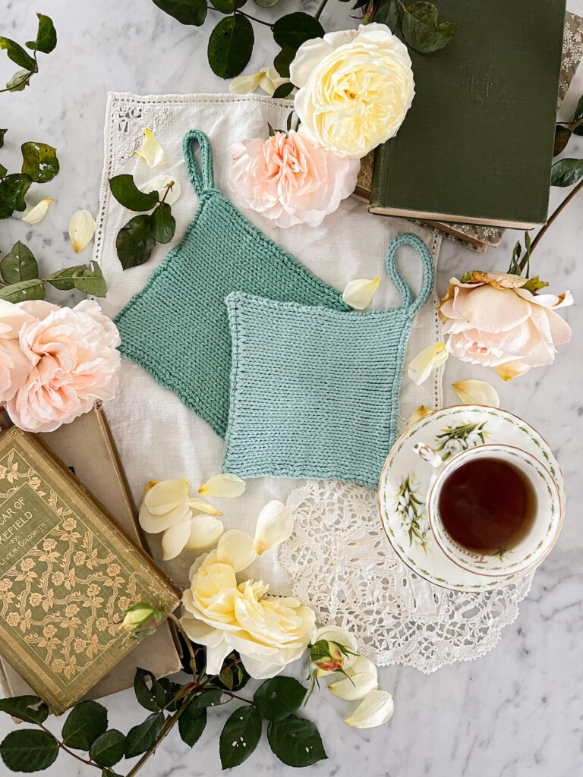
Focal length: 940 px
Operator: What's the distance from my viewpoint to the floral teacup at <540, 520>?
(1) 26.7 inches
(2) 39.3 inches
(3) 18.1 inches
(4) 12.3 inches
Robot: (1) 26.7 inches
Operator: Estimate how far from the lens the knit hanging loop at <192, 164> is.
(1) 29.8 inches
(2) 45.9 inches
Robot: (1) 29.8 inches
Operator: How far is the knit hanging loop at <192, 164> away from the green foliage sprig at <143, 224>?
(1) 10.9 inches
(2) 5.2 inches
(3) 22.7 inches
(4) 2.5 inches
Robot: (4) 2.5 inches
Operator: How far does the camera sit from the white saucer at <419, 478>?
(1) 27.3 inches
(2) 51.6 inches
(3) 97.7 inches
(4) 14.4 inches
Robot: (1) 27.3 inches
Operator: The point at <343, 570>: less than 70 inches from camera?
(1) Yes
(2) No
Robot: (1) Yes
